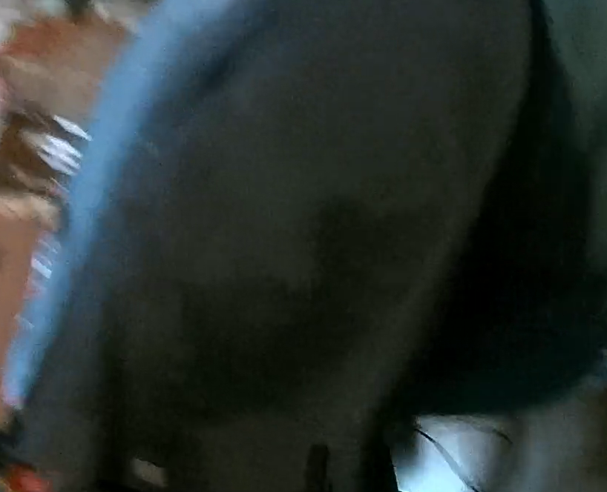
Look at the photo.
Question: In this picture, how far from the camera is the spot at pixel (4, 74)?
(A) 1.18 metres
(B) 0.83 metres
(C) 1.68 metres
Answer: C

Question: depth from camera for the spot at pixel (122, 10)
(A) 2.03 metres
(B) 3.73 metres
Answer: A

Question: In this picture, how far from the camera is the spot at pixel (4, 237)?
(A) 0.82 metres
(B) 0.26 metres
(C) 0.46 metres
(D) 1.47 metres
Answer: D

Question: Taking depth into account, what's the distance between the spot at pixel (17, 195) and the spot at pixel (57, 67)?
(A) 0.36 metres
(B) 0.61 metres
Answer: B

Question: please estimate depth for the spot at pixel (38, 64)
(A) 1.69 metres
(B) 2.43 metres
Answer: A

